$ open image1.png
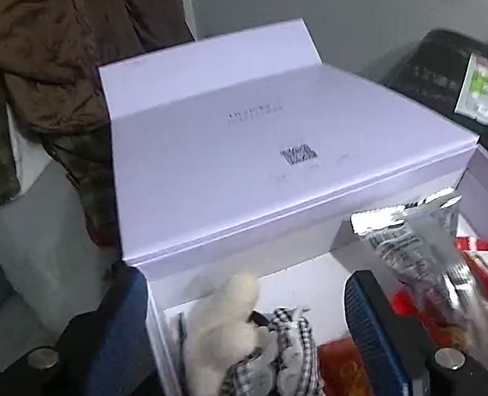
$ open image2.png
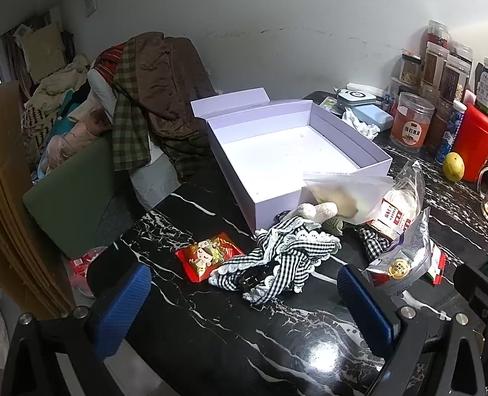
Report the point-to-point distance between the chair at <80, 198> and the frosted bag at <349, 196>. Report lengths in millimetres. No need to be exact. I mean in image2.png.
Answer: 993 millimeters.
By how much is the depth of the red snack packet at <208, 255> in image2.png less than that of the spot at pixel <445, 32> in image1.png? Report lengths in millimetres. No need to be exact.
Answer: 216 millimeters.
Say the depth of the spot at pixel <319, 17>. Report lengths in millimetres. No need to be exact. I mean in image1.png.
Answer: 567 millimeters.
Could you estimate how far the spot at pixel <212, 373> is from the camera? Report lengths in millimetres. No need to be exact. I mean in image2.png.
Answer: 160 millimeters.
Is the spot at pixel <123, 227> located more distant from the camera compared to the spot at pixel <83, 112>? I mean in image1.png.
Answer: Nope.
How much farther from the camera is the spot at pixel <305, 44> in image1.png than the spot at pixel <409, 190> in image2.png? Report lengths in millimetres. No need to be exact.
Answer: 152 millimeters.
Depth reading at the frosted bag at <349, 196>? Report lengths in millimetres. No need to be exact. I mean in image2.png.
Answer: 216 millimeters.
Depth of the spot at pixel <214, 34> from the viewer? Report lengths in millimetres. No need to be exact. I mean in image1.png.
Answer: 727 millimeters.
